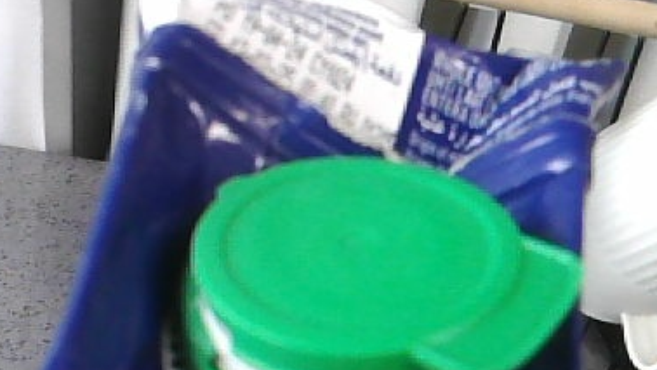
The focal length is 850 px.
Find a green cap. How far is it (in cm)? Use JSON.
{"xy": [355, 273], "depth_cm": 6.9}
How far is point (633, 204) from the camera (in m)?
0.307
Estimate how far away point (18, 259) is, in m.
0.410
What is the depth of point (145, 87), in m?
0.076
